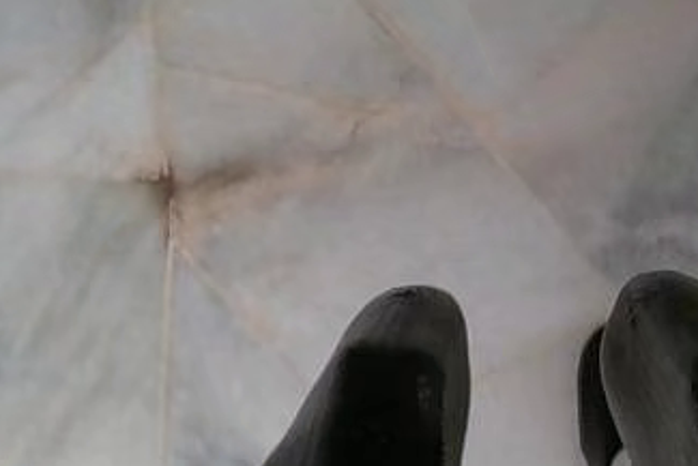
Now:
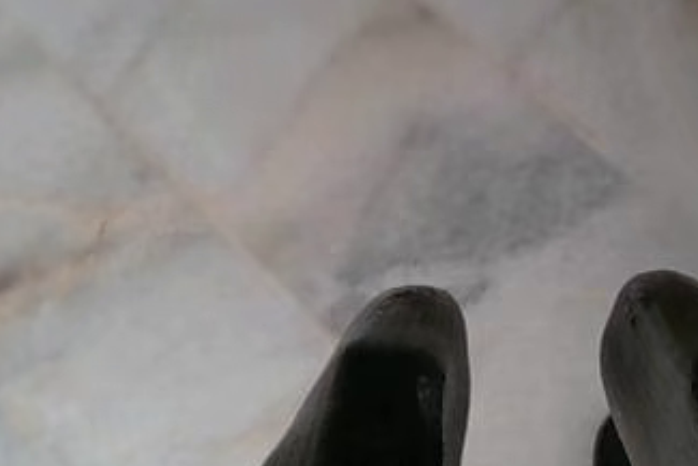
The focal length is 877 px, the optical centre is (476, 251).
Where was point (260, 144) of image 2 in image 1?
[542, 63]
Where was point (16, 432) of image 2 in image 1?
[244, 333]
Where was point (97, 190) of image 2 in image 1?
[353, 87]
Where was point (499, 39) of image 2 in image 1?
out of view
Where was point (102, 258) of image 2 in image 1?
[353, 161]
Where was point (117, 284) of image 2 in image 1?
[368, 191]
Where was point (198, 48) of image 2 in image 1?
out of view
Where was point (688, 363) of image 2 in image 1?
on the gripper
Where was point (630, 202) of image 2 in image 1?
out of view
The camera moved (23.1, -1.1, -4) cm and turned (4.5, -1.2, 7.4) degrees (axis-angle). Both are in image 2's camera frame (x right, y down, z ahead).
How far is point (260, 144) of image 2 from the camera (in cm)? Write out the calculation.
Same point in image 1: (542, 63)
Lens distortion: small
Corrected for the turn = (542, 63) rotated by (-4.5, 1.2, -7.4) degrees = (539, 126)
Shift in x = 539 - 260 = 279 px
Pixels from centre = 539 - 476 = 63 px
Depth = (focal length * move right - pixels from centre * move ahead) / shift = (877 * 23.1 - 63 * (-4)) / 279 = (20258.7 - (-252)) / 279 = 20510.7 / 279 = 73.5 cm
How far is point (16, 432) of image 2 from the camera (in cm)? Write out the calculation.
Same point in image 1: (244, 333)
Lens distortion: small
Corrected for the turn = (244, 333) rotated by (-4.5, 1.2, -7.4) degrees = (278, 431)
Shift in x = 278 - 16 = 262 px
Pixels from centre = 278 - 476 = -198 px
Depth = (focal length * move right - pixels from centre * move ahead) / shift = (877 * 23.1 - (-198) * (-4)) / 262 = (20258.7 - 792) / 262 = 19466.7 / 262 = 74.3 cm
